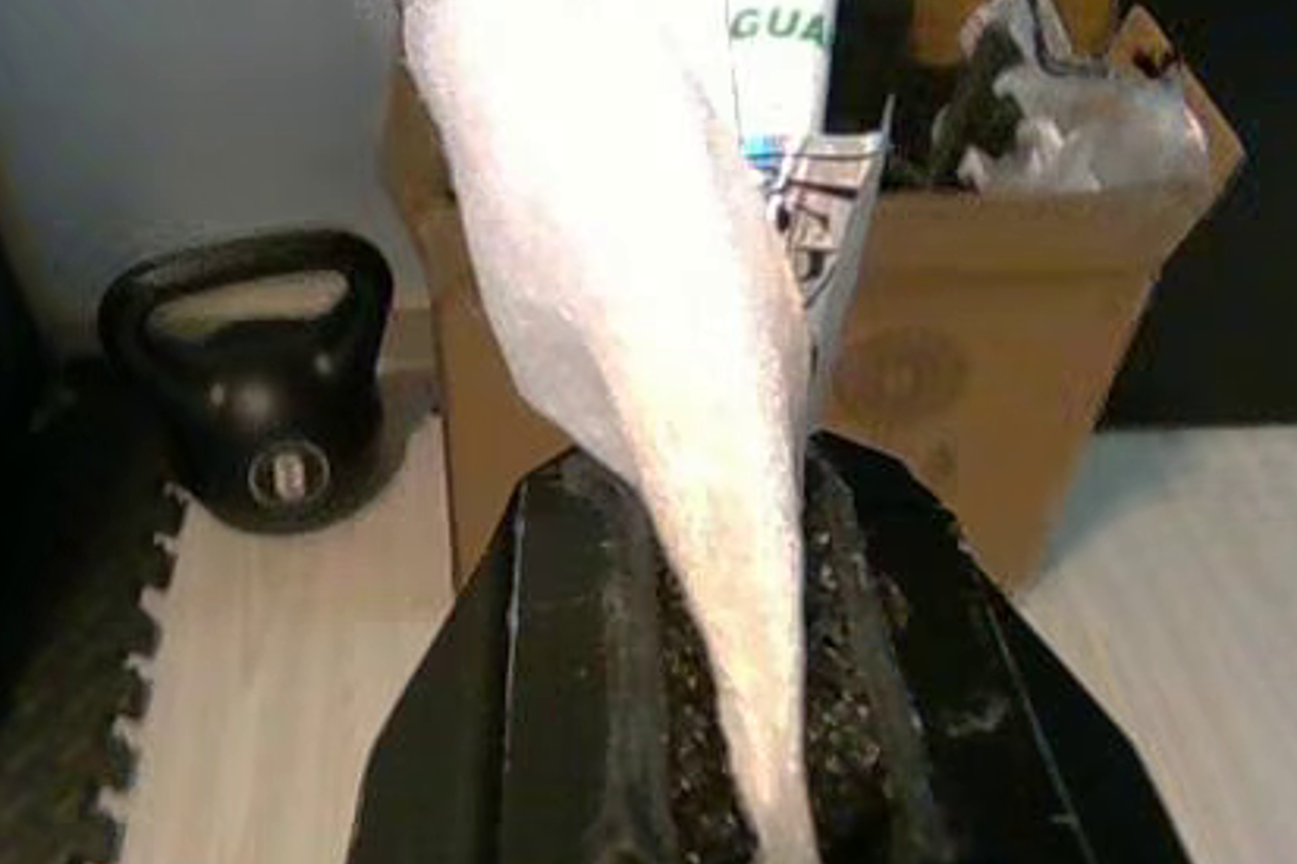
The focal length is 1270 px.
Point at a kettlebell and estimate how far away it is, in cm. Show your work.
Pixel: (265, 394)
Opposite edges: (130, 380), (375, 380)
Apparent size = 375 - 130 = 245 px
Real size ≈ 17.3 cm
Depth = focal length · real size / apparent size = 1270 · 17.3 / 245 = 89.7 cm
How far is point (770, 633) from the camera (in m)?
0.066
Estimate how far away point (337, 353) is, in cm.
92.2
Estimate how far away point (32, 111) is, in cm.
93.3
